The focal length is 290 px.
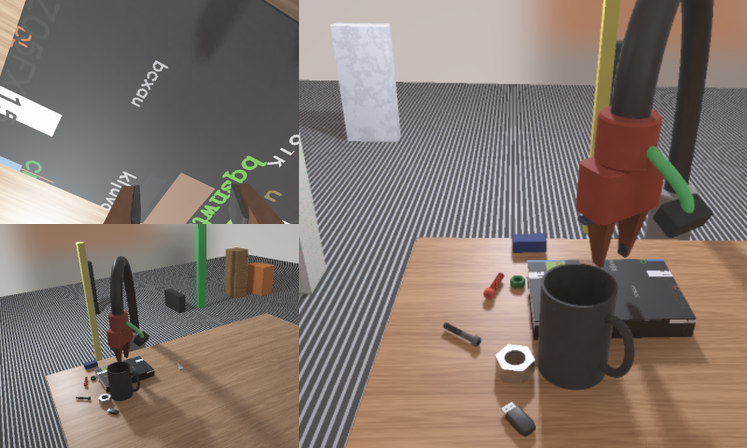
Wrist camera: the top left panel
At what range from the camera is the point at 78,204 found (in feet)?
0.70

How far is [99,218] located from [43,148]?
87 millimetres

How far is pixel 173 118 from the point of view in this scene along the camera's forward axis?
5.70 inches

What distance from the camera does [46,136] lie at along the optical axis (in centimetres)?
15.3

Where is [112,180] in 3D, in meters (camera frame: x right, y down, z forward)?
(-0.020, 0.038, 0.164)

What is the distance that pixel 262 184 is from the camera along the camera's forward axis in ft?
0.53

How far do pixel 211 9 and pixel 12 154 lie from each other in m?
0.12

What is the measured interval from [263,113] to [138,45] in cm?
6.8

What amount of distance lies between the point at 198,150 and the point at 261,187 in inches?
1.70

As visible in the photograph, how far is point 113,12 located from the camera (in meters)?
0.12

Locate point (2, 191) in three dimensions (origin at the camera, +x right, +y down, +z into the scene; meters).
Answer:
(-0.104, 0.056, 0.210)

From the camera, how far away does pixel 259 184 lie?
16.1 cm

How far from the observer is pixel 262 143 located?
14.9 centimetres

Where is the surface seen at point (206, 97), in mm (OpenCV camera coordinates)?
(27, -7, 139)

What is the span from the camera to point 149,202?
0.559 ft

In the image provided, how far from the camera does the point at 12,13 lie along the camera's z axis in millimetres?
154
